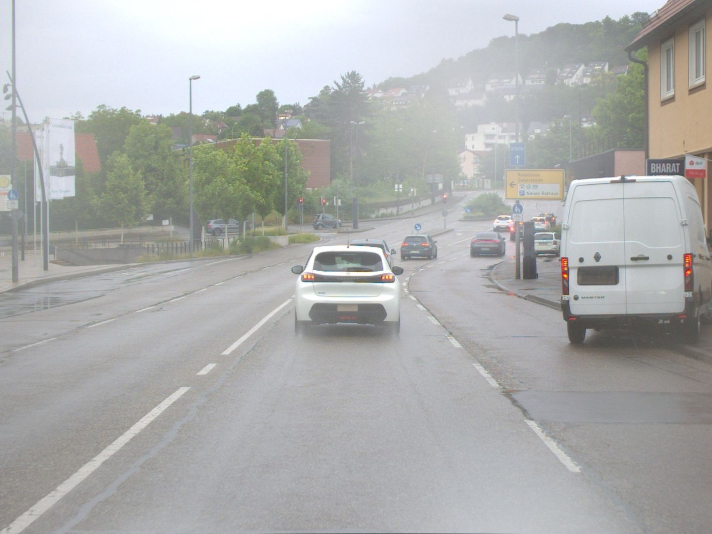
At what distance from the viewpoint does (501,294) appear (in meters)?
59.2

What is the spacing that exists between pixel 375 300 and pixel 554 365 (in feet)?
17.6

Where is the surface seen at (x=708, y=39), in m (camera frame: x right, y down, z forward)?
(8.62, -5.53, 37.16)

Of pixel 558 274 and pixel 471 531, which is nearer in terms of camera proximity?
pixel 471 531

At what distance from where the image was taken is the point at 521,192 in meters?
59.0

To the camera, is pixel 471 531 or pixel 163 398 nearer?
pixel 471 531

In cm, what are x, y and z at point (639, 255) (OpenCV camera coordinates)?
(412, -17, 2209)

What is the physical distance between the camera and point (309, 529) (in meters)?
8.05

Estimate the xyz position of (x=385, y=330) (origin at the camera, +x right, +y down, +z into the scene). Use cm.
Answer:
(45, 96, 2331)

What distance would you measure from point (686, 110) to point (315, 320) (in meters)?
19.0

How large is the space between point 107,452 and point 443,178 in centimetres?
4875

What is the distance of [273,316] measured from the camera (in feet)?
93.8

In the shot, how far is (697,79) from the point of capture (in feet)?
124

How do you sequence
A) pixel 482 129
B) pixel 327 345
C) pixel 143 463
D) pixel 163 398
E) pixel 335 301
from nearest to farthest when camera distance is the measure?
pixel 143 463
pixel 163 398
pixel 327 345
pixel 335 301
pixel 482 129

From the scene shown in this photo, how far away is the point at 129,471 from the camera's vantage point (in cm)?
1001

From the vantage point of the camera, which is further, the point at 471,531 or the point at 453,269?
the point at 453,269

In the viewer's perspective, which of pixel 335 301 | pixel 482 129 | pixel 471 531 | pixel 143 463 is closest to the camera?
pixel 471 531

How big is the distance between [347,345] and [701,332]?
525 cm

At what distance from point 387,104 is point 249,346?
127ft

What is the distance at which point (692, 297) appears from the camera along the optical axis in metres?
21.9

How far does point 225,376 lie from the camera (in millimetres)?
16717

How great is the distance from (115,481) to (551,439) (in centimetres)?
360

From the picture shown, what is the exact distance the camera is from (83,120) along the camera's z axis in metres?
79.4
